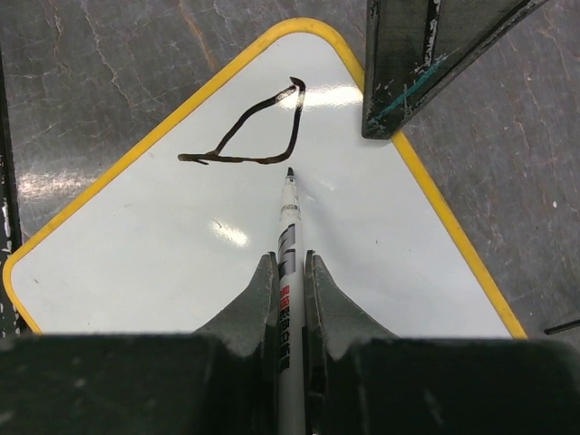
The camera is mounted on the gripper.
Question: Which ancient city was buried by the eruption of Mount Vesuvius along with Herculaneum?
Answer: Pompeii

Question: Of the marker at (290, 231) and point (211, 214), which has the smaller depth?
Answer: marker at (290, 231)

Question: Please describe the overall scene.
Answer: A dark gripper holds a white marker with its dark tip pointing towards a white board edged in yellow. A rough, dark, hand-drawn shape is visible on the board, which rests on a grey, marked surface. A dark, worn object overlaps the board's edge at the upper right.

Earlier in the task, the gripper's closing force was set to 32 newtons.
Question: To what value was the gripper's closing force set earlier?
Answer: The gripper's closing force was set to 32 newtons.

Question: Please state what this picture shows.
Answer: The picture shows a gripper holding a marker over a white board that bears a dark, roughly triangular drawn line.

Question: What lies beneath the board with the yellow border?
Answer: The board is resting on a dark grey, marked surface.

